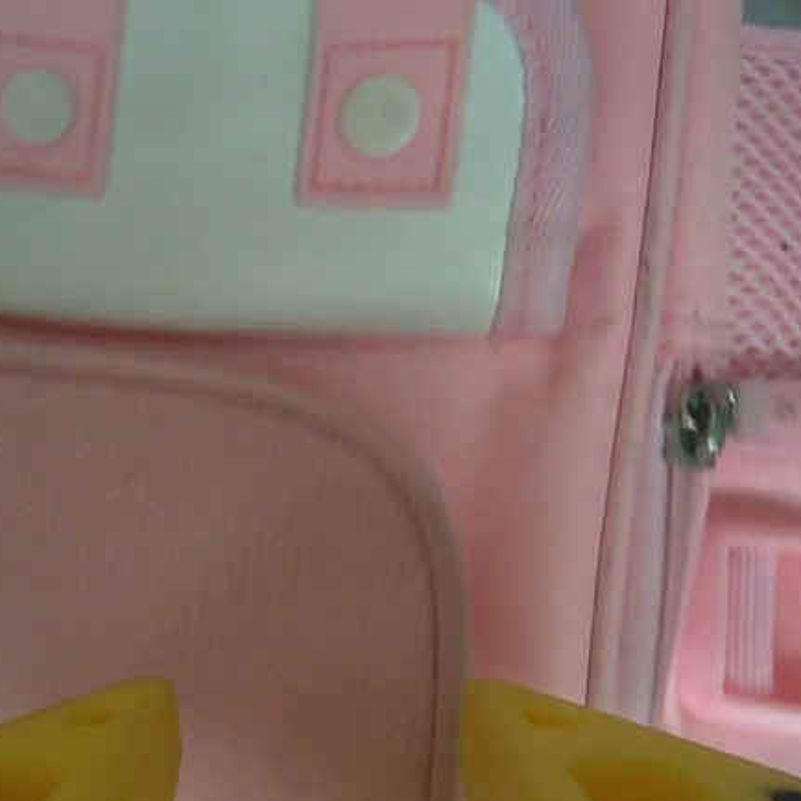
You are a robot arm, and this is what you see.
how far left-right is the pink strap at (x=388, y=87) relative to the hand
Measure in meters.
0.010 m to the right.
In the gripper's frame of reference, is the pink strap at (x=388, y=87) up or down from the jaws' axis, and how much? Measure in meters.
0.072 m up.
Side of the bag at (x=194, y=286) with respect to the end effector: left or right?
Left.
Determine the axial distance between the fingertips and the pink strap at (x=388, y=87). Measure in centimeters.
5.5 cm.
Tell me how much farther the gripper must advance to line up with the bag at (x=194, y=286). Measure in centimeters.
5.0 cm.
